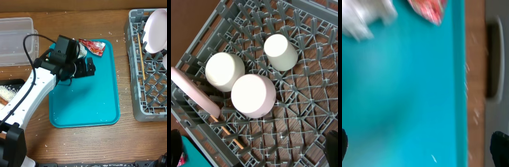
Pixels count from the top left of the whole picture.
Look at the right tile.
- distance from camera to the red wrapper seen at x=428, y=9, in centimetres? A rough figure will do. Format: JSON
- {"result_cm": 22}
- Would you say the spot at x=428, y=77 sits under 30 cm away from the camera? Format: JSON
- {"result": true}
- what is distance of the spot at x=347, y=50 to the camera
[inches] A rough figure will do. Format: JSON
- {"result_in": 7}
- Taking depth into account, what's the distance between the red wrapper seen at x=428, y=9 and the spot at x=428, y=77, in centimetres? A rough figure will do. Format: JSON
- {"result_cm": 10}
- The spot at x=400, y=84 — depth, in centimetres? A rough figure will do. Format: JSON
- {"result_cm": 22}
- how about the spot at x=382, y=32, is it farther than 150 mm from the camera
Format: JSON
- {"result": true}
